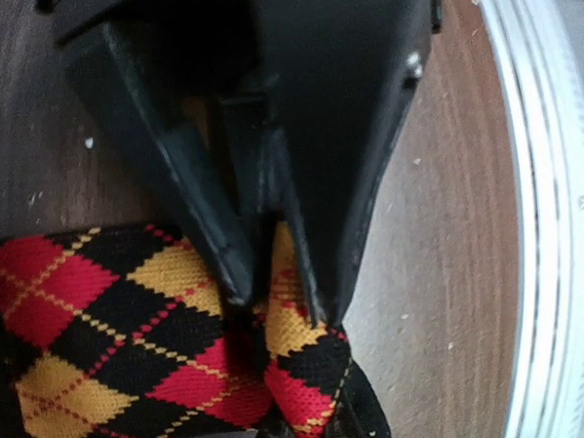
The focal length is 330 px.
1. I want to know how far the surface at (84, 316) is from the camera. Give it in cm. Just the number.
8.2
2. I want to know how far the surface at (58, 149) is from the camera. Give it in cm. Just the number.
9.0
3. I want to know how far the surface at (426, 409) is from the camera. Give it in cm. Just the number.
12.4
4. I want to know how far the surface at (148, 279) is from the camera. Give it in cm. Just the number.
9.0
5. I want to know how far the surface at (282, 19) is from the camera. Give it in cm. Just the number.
3.6
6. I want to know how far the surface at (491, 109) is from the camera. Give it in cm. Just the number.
14.9
